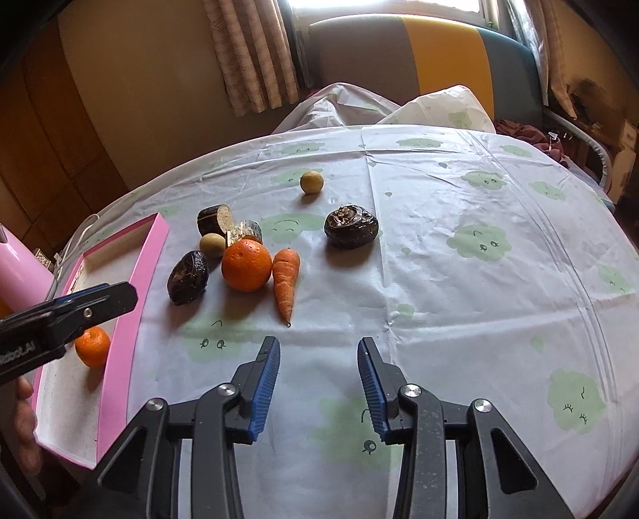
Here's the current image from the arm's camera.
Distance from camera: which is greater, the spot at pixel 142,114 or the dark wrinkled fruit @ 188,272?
The spot at pixel 142,114.
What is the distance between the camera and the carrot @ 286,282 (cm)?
17.1 cm.
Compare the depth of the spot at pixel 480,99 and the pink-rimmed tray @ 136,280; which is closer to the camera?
The pink-rimmed tray @ 136,280.
